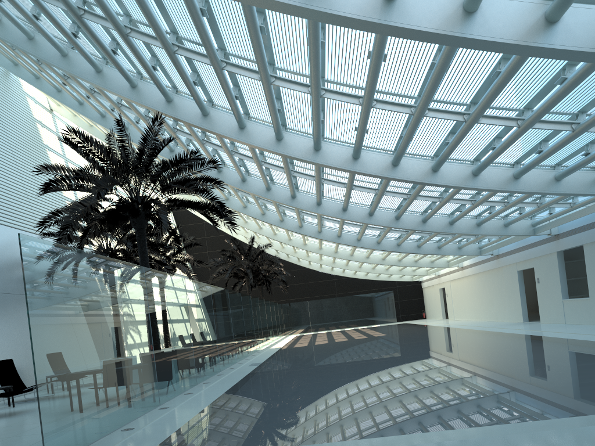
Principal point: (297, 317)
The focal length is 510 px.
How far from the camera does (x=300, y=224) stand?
77.6 feet

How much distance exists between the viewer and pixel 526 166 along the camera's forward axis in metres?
11.2

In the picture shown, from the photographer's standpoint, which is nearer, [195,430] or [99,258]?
[195,430]

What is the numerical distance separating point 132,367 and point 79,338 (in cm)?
177

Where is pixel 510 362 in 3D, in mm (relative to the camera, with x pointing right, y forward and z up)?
(4266, 10149, -911)

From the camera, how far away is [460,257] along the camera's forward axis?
27523mm

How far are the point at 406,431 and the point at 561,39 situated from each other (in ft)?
16.1

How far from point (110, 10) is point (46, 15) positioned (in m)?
2.38

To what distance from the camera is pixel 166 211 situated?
11845mm

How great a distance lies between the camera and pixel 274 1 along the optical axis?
20.1 ft

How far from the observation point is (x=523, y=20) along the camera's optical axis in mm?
5950

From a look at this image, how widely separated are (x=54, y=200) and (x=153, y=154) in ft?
39.4

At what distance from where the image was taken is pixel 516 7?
595cm

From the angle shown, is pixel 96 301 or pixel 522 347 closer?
pixel 96 301

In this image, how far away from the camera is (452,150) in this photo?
1056 centimetres

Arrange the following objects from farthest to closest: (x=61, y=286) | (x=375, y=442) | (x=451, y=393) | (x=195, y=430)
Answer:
(x=451, y=393), (x=195, y=430), (x=61, y=286), (x=375, y=442)

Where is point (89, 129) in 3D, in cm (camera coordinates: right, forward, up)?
(-1024, 2490, 922)

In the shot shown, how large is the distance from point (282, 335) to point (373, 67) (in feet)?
105

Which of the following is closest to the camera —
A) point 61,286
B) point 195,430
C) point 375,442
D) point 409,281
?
point 375,442

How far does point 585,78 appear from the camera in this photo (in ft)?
23.3

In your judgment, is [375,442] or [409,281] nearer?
[375,442]

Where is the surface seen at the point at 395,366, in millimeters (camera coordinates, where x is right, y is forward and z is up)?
(2292, 11859, -1146)

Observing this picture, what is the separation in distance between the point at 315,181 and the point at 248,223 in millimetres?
15873
